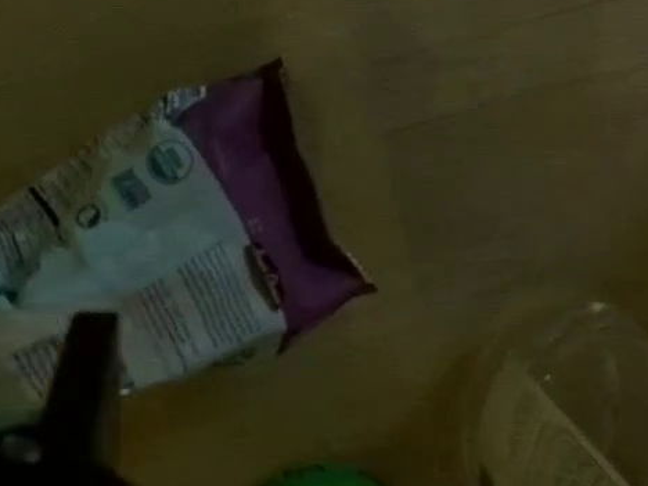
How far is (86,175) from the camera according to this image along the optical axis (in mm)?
302

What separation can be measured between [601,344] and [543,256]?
0.124 feet

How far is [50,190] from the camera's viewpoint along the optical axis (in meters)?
0.307

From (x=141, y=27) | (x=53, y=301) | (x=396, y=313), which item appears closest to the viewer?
(x=53, y=301)

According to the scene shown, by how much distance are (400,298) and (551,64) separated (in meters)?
0.090

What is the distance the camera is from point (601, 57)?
339 mm

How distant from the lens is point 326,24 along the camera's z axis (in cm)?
31.8

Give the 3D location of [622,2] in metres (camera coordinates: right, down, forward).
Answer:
(0.093, -0.076, 0.334)

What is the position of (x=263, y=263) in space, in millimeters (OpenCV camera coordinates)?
(-18, 6, 290)

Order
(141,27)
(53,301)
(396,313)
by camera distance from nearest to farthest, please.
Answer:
(53,301) → (141,27) → (396,313)

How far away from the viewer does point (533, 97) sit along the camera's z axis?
0.339 m

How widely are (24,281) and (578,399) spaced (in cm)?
19.7

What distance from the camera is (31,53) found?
304 mm

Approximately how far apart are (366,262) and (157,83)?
0.302 feet

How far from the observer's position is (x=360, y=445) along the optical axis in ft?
1.199

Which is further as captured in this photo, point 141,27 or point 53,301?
point 141,27

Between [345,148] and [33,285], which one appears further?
[345,148]

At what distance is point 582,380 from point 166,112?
6.91 inches

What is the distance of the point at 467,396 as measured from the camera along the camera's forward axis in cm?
36.7

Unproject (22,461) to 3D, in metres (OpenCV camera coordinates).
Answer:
(-0.033, 0.024, 0.109)

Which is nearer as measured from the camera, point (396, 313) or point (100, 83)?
point (100, 83)

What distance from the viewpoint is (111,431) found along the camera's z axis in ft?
0.478

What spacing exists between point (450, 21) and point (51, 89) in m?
0.127
